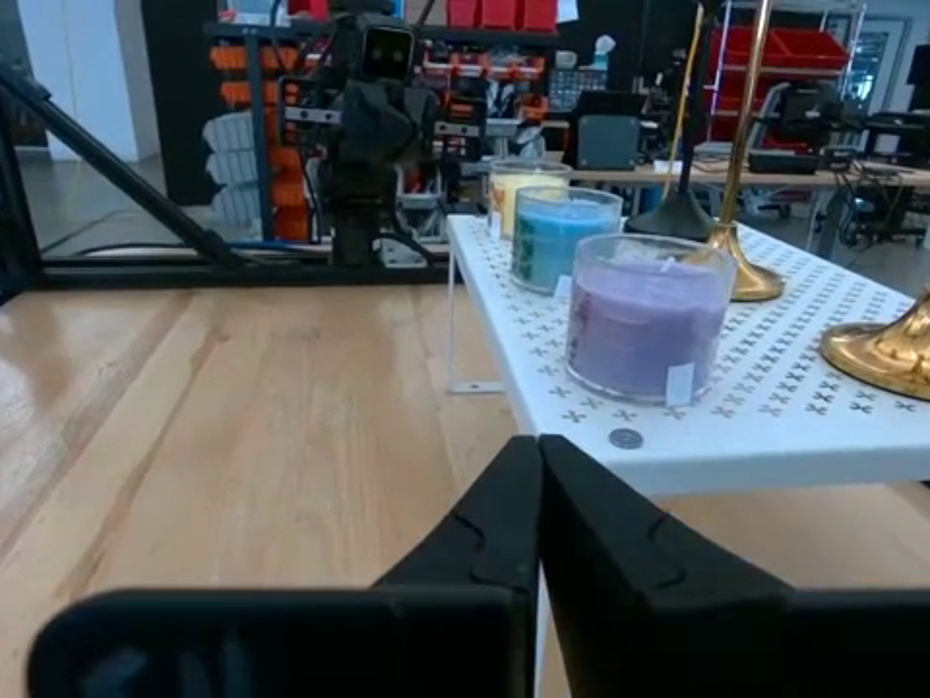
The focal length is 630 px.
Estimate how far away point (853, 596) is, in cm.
3.5
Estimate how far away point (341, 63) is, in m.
0.557
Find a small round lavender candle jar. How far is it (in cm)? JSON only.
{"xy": [653, 282], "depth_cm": 18.7}
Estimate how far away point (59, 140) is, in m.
0.632
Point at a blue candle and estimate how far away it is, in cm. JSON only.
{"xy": [562, 214], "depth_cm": 28.6}
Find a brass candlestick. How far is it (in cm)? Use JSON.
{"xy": [917, 357], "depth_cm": 21.5}
